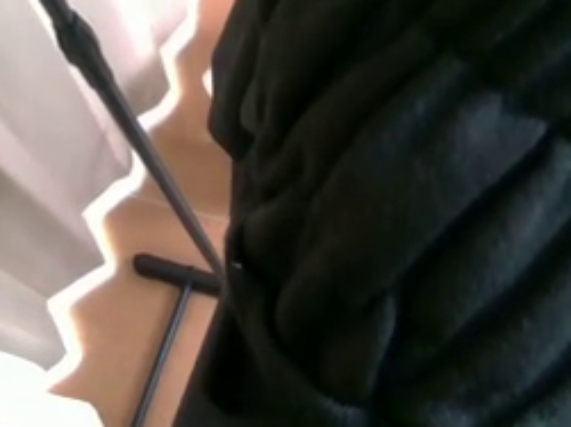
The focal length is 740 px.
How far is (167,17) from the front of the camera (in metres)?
1.50

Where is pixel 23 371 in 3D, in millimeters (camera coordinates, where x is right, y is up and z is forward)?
(-319, -192, 904)

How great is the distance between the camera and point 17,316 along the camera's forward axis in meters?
1.20

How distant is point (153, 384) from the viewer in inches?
52.61

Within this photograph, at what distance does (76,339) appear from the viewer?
1390 mm

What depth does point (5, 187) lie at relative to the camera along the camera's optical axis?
1085mm

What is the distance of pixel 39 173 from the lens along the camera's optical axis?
3.969 ft

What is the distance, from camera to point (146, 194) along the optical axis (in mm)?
1499

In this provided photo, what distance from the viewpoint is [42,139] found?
4.012ft

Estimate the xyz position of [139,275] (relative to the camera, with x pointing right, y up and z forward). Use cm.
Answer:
(-28.1, -11.9, 143.2)

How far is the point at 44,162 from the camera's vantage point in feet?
4.08

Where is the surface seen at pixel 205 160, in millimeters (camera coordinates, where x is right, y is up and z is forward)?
(-162, 111, 1508)
